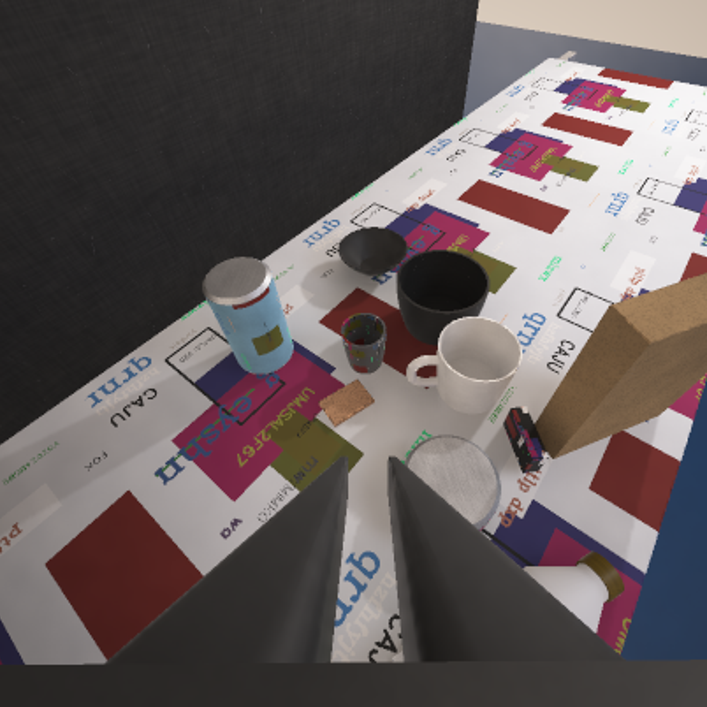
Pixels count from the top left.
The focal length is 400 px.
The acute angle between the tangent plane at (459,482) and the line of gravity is 90°.
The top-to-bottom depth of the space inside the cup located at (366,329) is 50 millimetres.
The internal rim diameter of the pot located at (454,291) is 97 millimetres.
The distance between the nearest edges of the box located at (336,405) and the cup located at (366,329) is 10 millimetres.
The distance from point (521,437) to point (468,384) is 69 millimetres.
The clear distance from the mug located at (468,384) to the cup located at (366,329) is 37 millimetres.
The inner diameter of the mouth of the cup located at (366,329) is 43 millimetres.
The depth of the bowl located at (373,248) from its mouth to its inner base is 32 millimetres.
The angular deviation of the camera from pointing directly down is 37°.
